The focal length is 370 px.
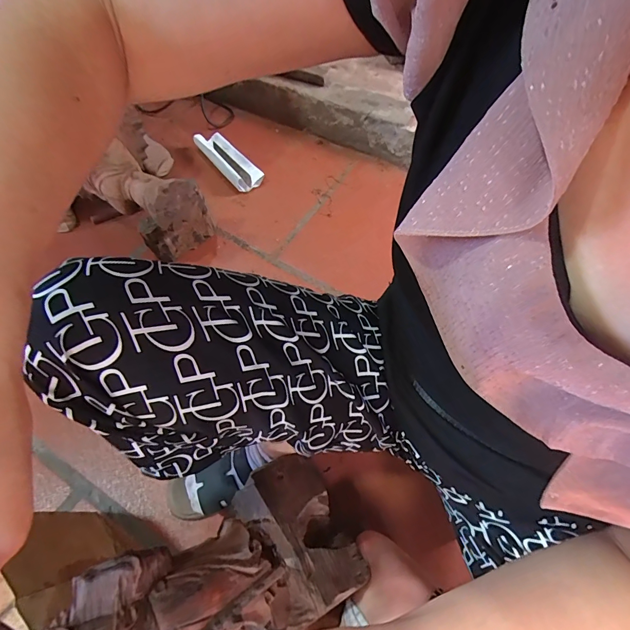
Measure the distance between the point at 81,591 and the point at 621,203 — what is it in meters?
0.419

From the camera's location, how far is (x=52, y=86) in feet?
0.551

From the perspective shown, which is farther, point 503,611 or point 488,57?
point 503,611

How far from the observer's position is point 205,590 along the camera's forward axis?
34.5 cm

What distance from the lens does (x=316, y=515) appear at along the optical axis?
1.550 ft

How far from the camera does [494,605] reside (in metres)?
0.246

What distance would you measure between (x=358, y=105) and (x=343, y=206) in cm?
31.0

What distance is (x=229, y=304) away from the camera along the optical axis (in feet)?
0.932

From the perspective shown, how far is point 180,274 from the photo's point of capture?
0.277m

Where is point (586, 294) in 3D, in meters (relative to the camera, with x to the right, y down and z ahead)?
(0.119, -0.009, 0.164)

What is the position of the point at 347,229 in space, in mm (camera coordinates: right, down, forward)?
(75, -194, 851)

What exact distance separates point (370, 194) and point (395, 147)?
6.34 inches

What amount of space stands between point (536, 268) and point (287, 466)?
16.18 inches

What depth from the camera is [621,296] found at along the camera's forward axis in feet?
0.507

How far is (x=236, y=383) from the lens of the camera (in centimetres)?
27.7

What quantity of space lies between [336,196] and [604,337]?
0.822 m

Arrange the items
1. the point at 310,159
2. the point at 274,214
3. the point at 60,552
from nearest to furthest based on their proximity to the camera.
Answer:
the point at 60,552 < the point at 274,214 < the point at 310,159

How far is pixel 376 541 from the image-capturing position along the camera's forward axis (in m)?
0.472

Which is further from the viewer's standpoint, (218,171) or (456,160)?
(218,171)

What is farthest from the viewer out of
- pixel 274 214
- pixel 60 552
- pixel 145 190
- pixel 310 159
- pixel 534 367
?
pixel 310 159

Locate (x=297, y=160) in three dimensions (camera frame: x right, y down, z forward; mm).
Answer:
(-46, -406, 977)

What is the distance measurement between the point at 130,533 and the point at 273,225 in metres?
0.633
